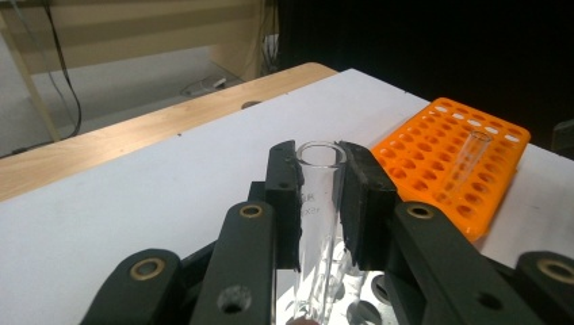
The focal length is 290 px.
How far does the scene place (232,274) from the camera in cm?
5.3

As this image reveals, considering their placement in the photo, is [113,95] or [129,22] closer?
[129,22]

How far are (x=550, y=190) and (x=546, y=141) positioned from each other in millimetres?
709

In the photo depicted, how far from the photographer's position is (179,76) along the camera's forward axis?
6.289 feet

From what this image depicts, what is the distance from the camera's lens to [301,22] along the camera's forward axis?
134.1 centimetres

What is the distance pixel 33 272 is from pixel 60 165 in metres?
0.158

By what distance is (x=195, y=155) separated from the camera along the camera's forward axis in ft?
1.149

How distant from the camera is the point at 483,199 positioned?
0.268 meters

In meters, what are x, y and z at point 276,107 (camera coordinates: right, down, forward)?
(-0.013, -0.084, 0.458)

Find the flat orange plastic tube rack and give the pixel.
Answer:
(454, 163)

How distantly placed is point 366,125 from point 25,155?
1.469 feet

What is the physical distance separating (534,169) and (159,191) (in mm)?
477

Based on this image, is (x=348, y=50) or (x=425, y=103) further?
(x=348, y=50)

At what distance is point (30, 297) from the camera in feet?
0.689

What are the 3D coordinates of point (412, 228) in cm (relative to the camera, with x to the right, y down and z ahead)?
(2.9, 1.5, 6.6)

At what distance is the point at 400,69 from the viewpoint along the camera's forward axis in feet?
3.825

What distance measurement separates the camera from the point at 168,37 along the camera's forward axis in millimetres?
1454

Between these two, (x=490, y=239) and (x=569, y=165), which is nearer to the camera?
(x=490, y=239)

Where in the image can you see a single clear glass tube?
(471, 159)

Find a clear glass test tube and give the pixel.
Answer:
(317, 224)
